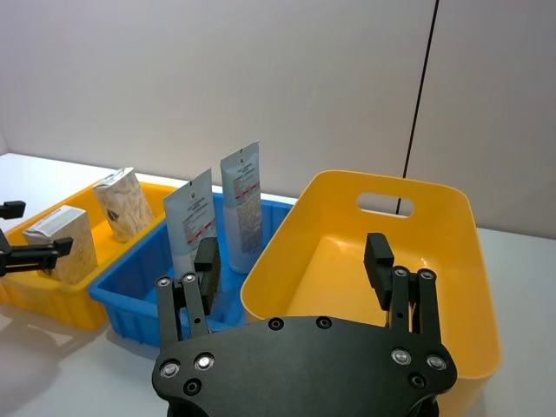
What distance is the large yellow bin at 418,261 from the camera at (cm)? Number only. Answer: 50.4
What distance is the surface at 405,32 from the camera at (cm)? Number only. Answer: 49.8
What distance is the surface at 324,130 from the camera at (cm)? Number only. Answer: 60.6
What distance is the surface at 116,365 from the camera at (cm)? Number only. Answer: 36.3
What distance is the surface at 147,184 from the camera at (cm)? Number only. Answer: 56.2
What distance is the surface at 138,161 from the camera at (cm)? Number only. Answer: 76.5
